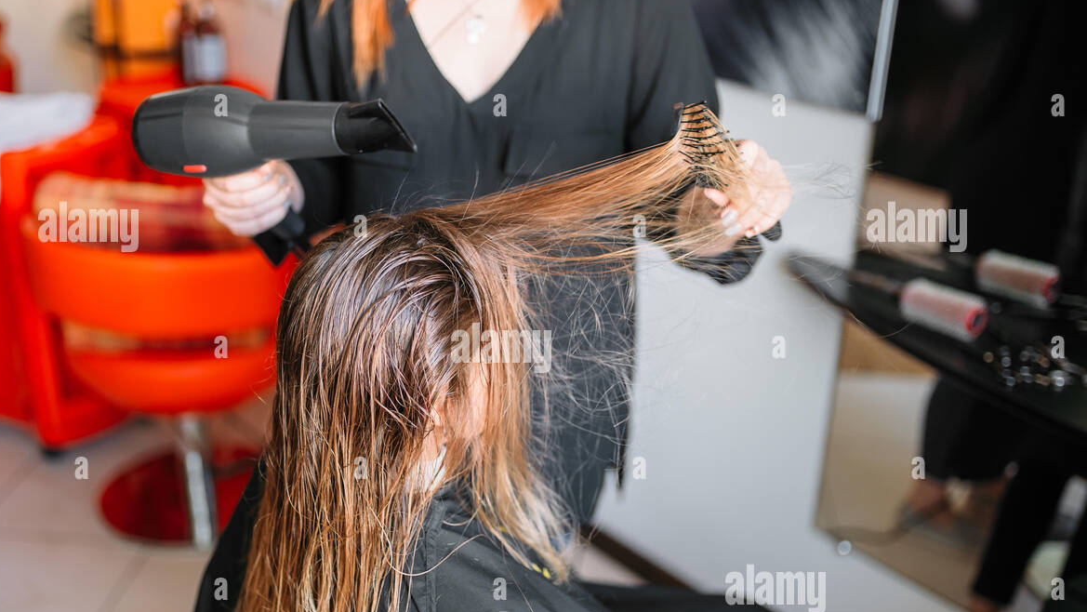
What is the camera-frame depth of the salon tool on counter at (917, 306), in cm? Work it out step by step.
Edges: (847, 276), (987, 323)
Physical span across the view: about 20.7 cm
Apparent span = sqrt((987 - 847)^2 + (323 - 276)^2) = 148 px
Focal length: about 980 px
Distance from the camera = focal length * physical span / apparent span = 980 * 20.7 / 148 = 137.1 cm
